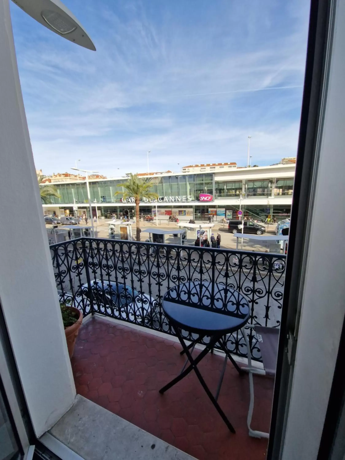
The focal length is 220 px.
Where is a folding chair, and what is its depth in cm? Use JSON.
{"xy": [267, 362], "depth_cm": 102.9}
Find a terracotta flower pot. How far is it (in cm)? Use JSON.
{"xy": [73, 331], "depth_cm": 135.6}
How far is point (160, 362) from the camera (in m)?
1.406
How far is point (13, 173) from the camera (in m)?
0.892
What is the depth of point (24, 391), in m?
0.967
